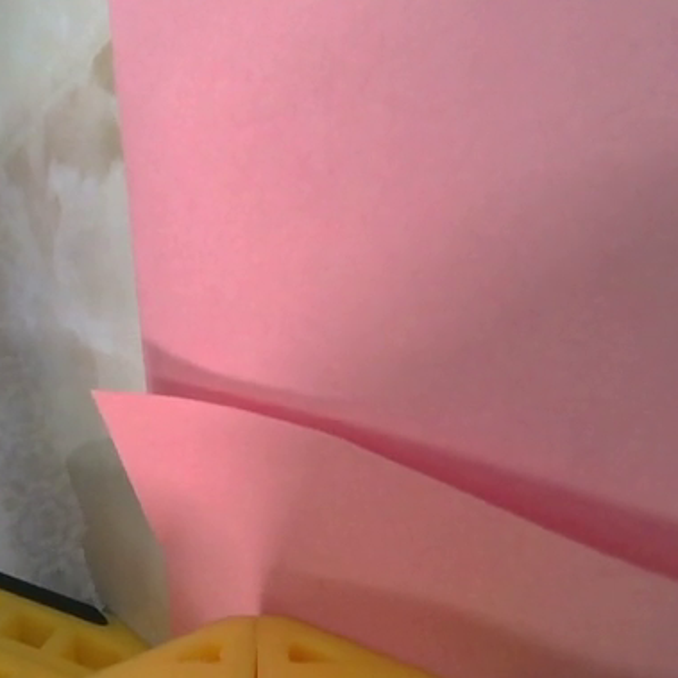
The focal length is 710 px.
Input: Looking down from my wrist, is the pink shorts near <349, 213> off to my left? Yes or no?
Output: I don't see any pink shorts in this image.
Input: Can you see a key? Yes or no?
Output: No
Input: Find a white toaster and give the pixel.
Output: I can't see the white toaster here.
